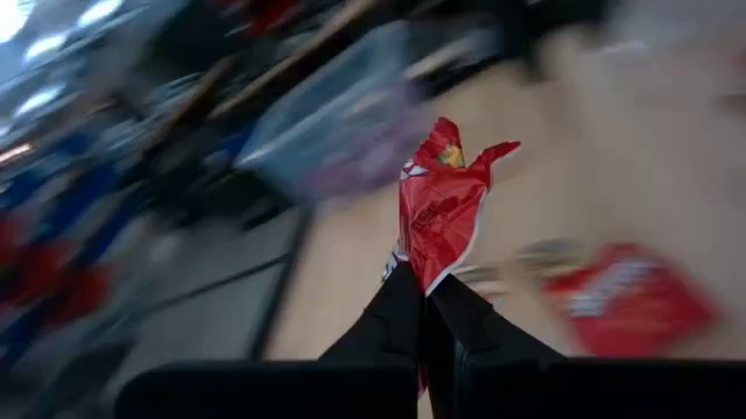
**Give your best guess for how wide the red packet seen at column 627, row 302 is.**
7.6 cm

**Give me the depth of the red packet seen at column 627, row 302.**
25.2 cm

